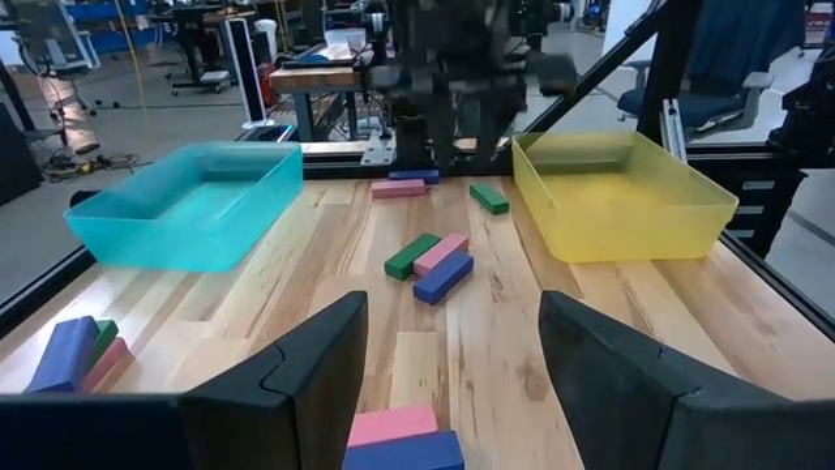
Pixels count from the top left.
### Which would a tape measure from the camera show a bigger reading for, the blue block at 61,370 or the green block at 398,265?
The green block.

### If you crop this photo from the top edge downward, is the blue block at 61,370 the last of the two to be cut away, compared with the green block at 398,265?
Yes.

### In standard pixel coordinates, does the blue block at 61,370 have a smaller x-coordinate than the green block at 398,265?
Yes.

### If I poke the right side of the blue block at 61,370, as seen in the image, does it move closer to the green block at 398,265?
No.

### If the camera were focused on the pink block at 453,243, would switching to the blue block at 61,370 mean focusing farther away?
No.

